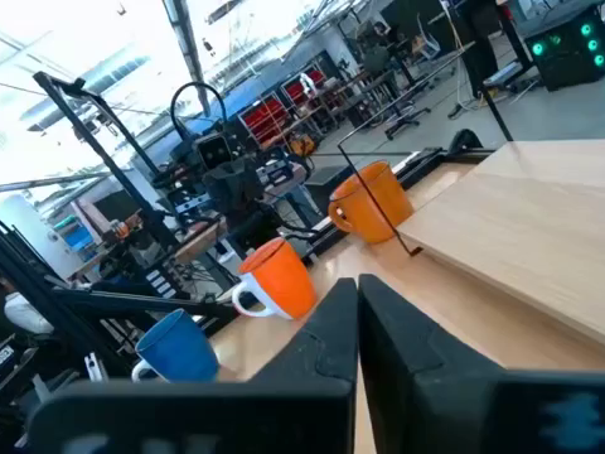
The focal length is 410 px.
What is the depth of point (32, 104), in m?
3.966
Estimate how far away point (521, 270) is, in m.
0.324
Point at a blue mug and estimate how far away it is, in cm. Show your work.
Position in the image: (174, 351)
Opposite edges: (136, 345), (211, 345)
Apparent size = 211 − 136 = 75 px
True size ≈ 11.2 cm
Depth = focal length × true size ÷ apparent size = 410 × 11.2 ÷ 75 = 61.2 cm
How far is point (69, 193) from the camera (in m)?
4.191
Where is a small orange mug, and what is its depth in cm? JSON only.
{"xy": [364, 222], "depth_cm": 64.6}
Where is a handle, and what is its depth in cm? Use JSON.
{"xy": [242, 288], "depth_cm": 59.9}
